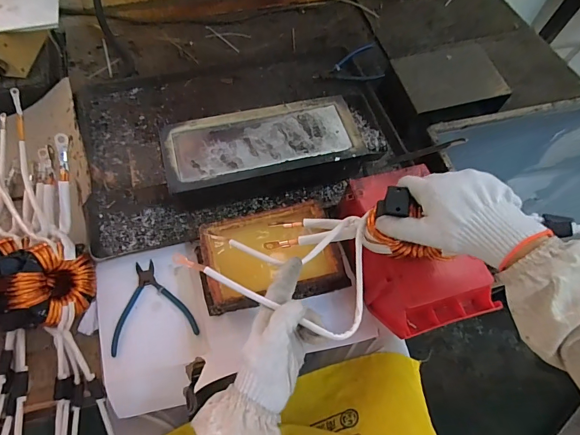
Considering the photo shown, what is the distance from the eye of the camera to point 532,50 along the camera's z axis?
95.1 cm

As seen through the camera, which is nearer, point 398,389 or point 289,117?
point 398,389

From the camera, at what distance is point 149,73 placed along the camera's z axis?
813mm

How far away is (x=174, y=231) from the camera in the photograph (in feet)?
2.044

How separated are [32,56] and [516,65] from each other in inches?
43.56

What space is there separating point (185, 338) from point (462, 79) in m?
0.738

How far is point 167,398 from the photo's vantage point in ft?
1.717

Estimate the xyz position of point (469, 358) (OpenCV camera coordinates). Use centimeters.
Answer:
(63.4, 50.0, 134.4)

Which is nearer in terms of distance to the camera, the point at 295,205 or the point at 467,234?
the point at 467,234

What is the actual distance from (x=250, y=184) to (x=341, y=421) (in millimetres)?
413

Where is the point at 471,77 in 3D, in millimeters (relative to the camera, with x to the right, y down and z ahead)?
(375, -290, 786)

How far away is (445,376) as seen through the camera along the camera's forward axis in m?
1.324

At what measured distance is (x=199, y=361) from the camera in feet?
1.769

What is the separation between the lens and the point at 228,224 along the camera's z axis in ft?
1.909

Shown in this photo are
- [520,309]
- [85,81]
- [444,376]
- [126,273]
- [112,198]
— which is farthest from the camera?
[444,376]

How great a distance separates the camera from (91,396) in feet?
1.708

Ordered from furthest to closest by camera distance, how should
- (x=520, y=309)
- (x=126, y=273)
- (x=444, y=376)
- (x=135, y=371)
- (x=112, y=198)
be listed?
(x=444, y=376), (x=112, y=198), (x=126, y=273), (x=135, y=371), (x=520, y=309)

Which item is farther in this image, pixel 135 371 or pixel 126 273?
pixel 126 273

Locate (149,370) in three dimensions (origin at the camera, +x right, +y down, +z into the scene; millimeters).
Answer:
(-208, 226, 529)

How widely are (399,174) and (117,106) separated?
577mm

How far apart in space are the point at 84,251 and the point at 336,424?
48.0 centimetres

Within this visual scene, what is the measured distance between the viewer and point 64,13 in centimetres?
84.4

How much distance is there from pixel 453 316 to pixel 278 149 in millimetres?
370
